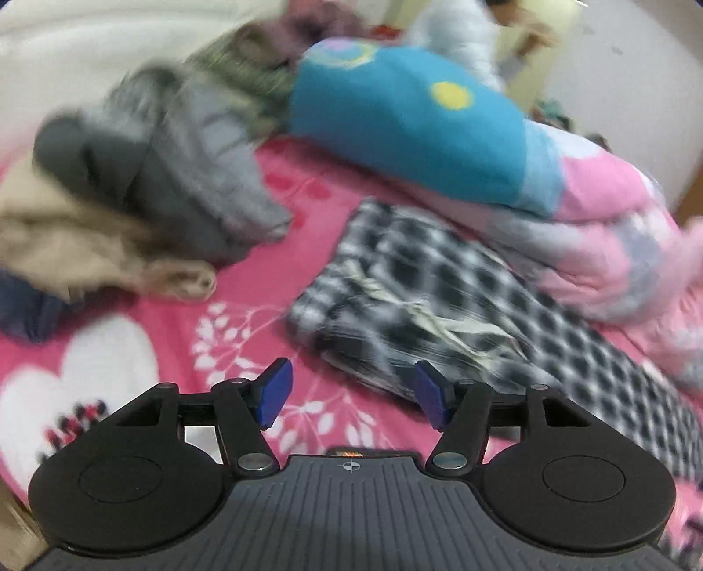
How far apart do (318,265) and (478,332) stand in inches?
7.73

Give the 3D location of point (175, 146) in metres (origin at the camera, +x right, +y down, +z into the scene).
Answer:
(-0.137, -0.108, 0.209)

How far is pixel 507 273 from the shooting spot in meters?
0.478

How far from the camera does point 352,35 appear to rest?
2.522 ft

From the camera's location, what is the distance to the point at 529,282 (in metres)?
0.492

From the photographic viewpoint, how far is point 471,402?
0.295 ft

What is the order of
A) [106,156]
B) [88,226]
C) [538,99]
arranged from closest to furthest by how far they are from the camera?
1. [106,156]
2. [88,226]
3. [538,99]

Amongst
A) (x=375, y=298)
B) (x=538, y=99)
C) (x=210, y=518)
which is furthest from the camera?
(x=538, y=99)

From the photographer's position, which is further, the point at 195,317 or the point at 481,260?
the point at 481,260

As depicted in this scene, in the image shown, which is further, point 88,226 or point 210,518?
point 88,226

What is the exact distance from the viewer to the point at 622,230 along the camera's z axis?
0.498m

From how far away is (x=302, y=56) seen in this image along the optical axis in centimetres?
39.8

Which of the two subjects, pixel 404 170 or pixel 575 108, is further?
pixel 575 108

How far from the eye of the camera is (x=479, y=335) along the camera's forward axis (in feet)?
1.136

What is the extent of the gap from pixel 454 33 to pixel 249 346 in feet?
2.899

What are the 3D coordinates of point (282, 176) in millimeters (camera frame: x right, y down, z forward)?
(-112, -172, 484)

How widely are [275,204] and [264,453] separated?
0.326m

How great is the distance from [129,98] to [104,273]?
0.493 ft

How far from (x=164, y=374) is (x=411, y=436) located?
19.8cm

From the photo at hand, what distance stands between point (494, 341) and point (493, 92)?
0.407 metres

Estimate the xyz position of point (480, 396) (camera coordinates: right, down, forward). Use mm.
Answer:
(39, 34, 93)

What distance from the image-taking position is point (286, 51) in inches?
22.11

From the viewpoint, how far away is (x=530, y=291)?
18.72 inches
